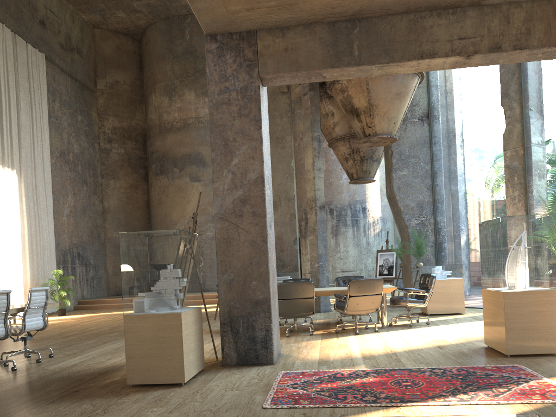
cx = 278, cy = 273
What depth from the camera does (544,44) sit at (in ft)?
16.8

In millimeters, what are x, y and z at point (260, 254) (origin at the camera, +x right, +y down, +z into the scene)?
(-203, -209, 5496)

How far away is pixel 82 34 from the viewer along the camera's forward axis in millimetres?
18979

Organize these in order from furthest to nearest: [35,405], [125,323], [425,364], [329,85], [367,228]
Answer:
[367,228] → [329,85] → [425,364] → [125,323] → [35,405]

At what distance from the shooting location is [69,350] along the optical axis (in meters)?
7.47

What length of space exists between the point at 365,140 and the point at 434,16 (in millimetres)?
4621

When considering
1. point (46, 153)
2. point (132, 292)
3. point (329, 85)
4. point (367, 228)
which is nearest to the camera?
point (329, 85)

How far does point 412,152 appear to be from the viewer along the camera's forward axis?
38.0ft

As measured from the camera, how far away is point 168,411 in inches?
151

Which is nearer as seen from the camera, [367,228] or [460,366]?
[460,366]

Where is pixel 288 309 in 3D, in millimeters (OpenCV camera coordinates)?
(161, 589, 7648)

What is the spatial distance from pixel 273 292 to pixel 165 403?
7.00 feet

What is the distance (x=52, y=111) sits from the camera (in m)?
16.6

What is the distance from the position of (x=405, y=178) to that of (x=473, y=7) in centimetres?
650

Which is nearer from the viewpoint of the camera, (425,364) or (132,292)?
(425,364)

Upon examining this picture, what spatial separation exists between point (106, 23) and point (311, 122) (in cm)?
1314

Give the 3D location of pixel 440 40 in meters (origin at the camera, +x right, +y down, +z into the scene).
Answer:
(1.79, -2.55, 5.25)

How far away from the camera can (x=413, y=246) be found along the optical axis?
36.4 feet

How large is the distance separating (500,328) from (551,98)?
11.5 meters

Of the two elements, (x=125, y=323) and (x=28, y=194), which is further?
(x=28, y=194)

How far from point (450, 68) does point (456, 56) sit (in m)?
0.29

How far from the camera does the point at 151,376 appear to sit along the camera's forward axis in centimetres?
470

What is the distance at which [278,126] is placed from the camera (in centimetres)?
1242
